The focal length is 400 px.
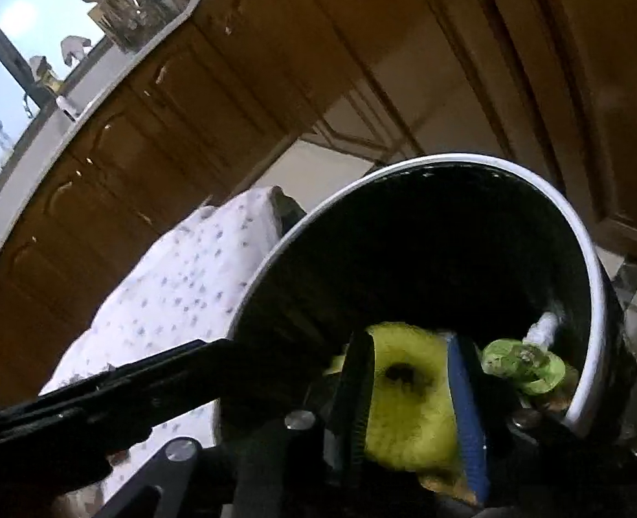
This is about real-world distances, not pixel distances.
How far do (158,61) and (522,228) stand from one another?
5.236 feet

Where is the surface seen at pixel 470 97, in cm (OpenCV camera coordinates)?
(22.3, -24.6, 53.5)

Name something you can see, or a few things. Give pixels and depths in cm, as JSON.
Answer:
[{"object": "green spouted pouch", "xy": [524, 360], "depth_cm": 22.6}]

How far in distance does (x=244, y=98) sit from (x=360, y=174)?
0.705 meters

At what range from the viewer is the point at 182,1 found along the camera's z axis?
1.572 metres

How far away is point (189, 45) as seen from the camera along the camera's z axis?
1.383 m

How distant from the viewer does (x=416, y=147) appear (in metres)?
0.850

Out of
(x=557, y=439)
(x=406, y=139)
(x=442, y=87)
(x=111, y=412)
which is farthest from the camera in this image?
(x=406, y=139)

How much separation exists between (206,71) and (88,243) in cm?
85.6

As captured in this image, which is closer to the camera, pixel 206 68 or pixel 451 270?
pixel 451 270

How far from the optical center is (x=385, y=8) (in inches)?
19.79

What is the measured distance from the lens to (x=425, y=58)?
54.0 cm

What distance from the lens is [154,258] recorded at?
2.201ft

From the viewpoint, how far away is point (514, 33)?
360 mm

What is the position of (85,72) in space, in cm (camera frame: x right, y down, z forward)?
(-125.9, -90.9, 163.6)

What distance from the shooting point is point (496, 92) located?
0.473 metres

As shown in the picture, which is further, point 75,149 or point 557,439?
point 75,149

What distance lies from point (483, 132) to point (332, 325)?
483 millimetres
